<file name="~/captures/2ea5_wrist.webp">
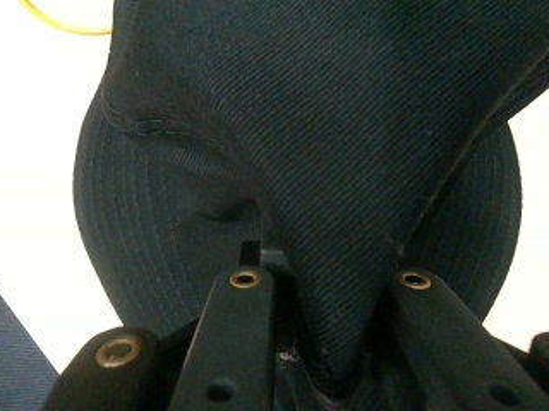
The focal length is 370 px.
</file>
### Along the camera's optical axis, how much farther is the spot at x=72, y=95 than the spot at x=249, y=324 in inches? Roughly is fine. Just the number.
9

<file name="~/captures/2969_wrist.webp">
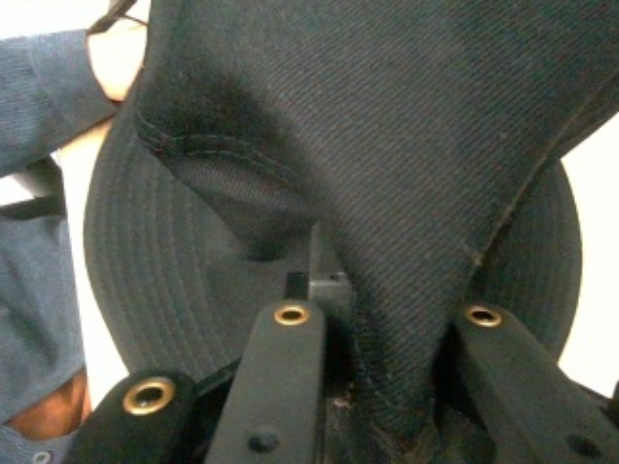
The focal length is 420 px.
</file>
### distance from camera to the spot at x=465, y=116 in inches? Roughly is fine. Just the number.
3

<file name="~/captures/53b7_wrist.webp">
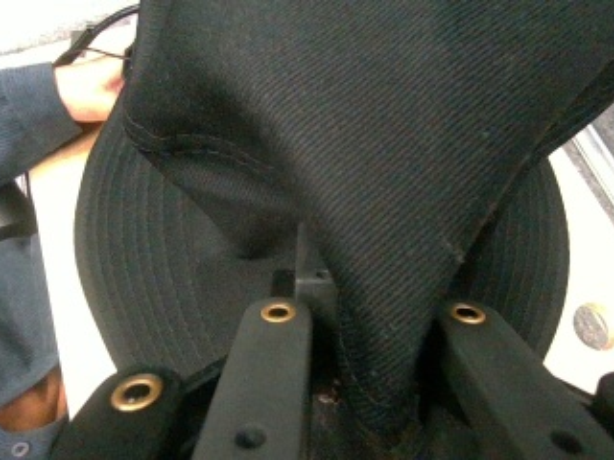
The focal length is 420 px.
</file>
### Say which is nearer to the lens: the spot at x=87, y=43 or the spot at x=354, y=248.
spot at x=354, y=248

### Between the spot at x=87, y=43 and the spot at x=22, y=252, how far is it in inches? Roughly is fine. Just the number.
10

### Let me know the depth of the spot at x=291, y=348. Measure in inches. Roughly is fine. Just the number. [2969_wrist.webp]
3

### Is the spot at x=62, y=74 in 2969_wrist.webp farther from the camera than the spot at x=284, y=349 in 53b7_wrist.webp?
Yes.

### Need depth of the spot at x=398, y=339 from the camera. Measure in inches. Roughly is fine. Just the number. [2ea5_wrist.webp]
3

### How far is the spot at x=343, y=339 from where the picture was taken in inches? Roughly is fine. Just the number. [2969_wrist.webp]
3

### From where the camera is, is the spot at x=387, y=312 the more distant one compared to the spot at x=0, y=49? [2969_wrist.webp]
No.

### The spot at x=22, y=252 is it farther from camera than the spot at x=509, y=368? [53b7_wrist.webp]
Yes.

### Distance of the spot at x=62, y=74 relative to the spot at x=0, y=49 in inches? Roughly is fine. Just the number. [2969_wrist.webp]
2

